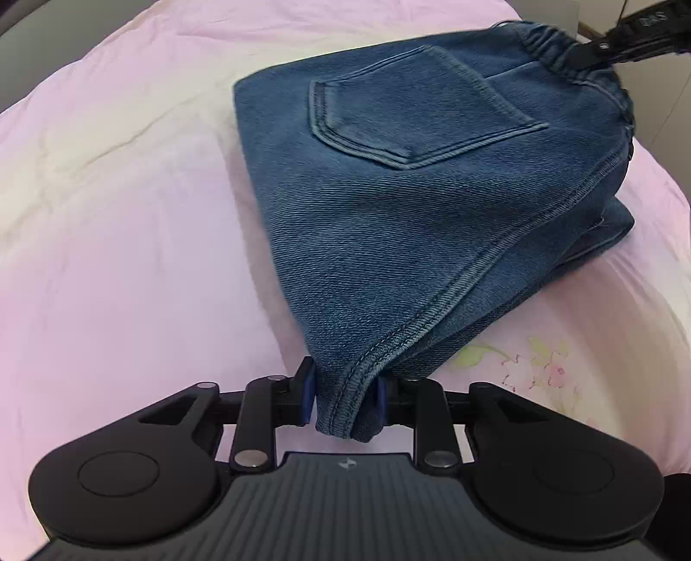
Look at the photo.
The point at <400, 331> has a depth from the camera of 118 millimetres.
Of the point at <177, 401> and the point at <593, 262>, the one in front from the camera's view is the point at <177, 401>.
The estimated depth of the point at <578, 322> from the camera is 169 millimetres.
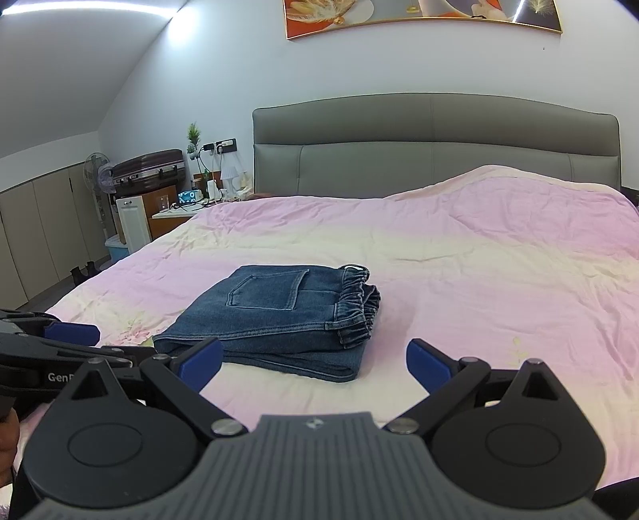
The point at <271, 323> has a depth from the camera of 448 millimetres.
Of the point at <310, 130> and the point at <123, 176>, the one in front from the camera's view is the point at <310, 130>.
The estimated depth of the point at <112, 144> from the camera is 2430 millimetres.
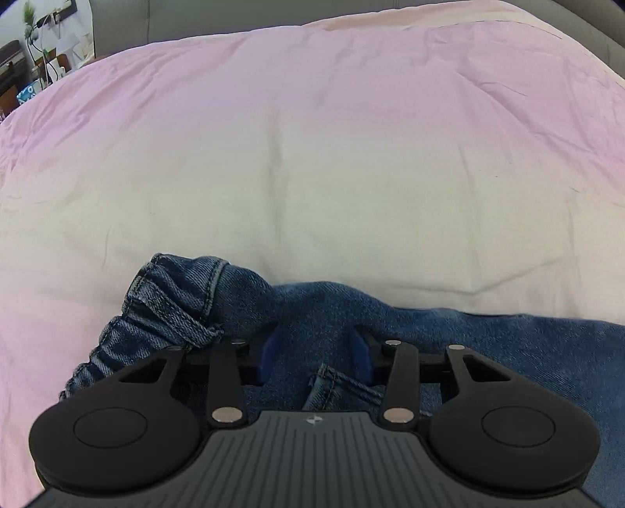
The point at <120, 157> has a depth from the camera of 220 millimetres.
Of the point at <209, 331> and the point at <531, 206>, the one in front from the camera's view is the point at <209, 331>.
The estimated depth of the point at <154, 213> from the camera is 187 millimetres.
